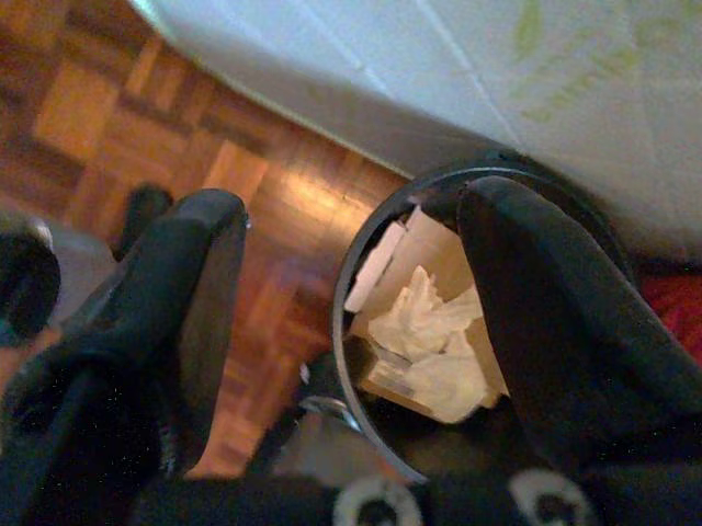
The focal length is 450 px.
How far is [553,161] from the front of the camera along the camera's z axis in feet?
1.12

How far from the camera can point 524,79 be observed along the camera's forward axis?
0.25 metres

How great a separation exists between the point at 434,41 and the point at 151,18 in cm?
39.7

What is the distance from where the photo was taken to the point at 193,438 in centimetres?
6.9

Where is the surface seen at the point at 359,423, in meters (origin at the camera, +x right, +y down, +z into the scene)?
(0.014, 0.159, 0.424)

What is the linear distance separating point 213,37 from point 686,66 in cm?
43.4

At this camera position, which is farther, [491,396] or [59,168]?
[59,168]

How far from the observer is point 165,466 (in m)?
0.06

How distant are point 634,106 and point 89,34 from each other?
2.436 feet

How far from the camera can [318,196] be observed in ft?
2.23

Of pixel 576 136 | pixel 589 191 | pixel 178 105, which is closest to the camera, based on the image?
pixel 576 136

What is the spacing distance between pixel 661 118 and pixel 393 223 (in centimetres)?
26.9

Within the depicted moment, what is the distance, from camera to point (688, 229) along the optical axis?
332 millimetres

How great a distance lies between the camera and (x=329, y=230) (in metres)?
0.68

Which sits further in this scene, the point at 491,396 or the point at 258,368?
the point at 258,368

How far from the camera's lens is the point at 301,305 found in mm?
682

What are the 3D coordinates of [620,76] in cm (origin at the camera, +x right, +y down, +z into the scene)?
(13.2, -8.7, 20.9)
